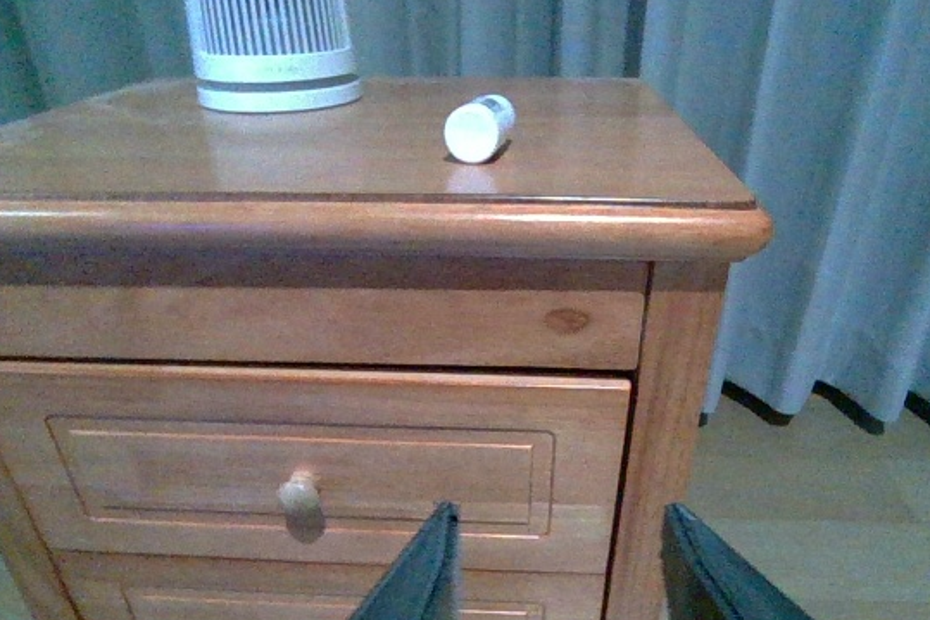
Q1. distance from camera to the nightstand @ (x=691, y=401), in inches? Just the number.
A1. 14.6

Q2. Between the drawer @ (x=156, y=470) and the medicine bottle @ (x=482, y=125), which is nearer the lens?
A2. medicine bottle

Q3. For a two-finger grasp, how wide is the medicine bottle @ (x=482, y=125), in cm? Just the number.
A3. 3.0

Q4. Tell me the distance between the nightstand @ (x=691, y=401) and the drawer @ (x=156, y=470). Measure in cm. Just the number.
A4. 31.7

